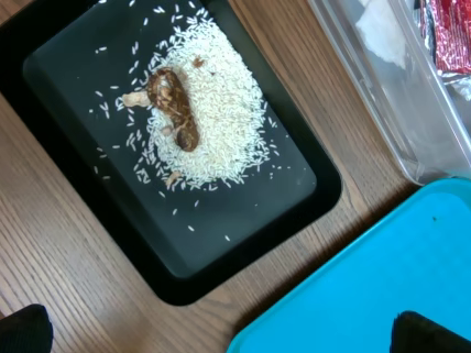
camera image wise should i go up or down to be aiming at the black tray seen at 47,70 Answer: up
camera to the teal tray seen at 444,263 distance pls Answer: approximately 34.8 centimetres
Looking at the image, is the teal tray seen at 444,263 situated on the gripper's left or right? Answer: right
Could you work out how far sideways the hand needs to shift to line up with the black tray seen at 47,70? Answer: left by 15.5 centimetres
From where this photo was taken, how far away is the black tray seen at 47,70? Answer: approximately 31.3 centimetres
